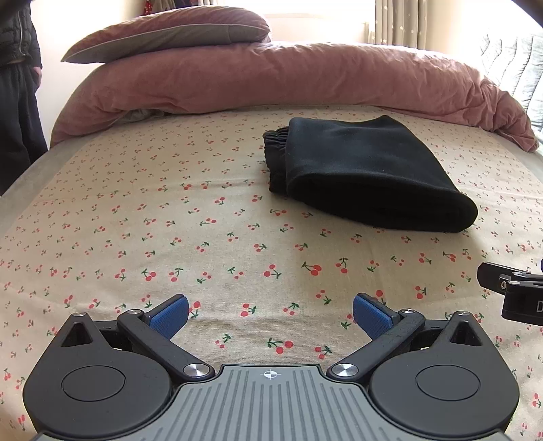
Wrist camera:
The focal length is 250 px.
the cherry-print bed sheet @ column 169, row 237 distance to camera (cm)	25.8
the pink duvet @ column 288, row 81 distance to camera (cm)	50.4
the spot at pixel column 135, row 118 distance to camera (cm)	57.8
